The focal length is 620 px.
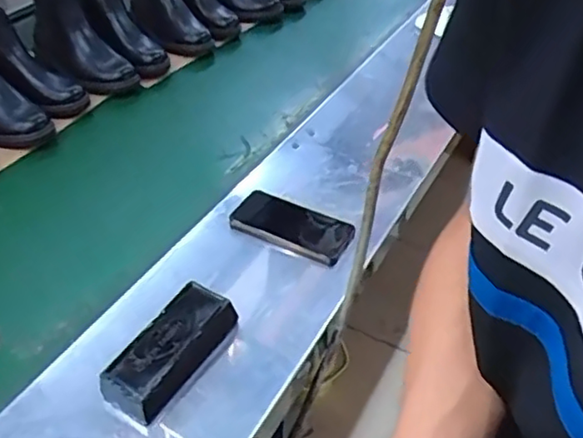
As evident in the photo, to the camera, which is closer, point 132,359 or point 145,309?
point 132,359

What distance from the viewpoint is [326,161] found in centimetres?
96.0

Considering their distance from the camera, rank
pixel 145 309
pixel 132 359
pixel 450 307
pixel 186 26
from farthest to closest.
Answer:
pixel 186 26
pixel 145 309
pixel 132 359
pixel 450 307

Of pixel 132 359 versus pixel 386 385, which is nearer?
pixel 132 359

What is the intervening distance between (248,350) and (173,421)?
114 mm

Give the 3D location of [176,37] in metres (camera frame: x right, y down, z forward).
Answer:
(-0.223, -0.353, 1.219)

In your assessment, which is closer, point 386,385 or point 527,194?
point 527,194

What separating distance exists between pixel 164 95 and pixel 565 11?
967mm

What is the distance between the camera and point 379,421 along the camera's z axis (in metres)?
1.433

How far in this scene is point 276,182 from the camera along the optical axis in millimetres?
916

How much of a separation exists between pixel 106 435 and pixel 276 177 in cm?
45.2

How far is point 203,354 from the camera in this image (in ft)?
2.193

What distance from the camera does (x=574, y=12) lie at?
246 mm

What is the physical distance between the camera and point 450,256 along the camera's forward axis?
422 mm

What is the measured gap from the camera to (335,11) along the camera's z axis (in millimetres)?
1497

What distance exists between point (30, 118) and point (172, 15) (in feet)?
1.228

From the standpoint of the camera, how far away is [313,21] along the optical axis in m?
1.429

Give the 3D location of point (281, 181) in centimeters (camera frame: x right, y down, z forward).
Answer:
(-1.4, -5.6, 92.1)

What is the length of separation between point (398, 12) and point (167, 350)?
1301mm

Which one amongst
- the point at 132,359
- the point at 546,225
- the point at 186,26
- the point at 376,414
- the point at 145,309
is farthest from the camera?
the point at 376,414

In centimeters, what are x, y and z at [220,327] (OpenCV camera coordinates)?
(-7.8, 11.9, 68.3)

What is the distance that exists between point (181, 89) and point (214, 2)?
9.15 inches

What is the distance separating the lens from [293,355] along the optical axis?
2.243 feet
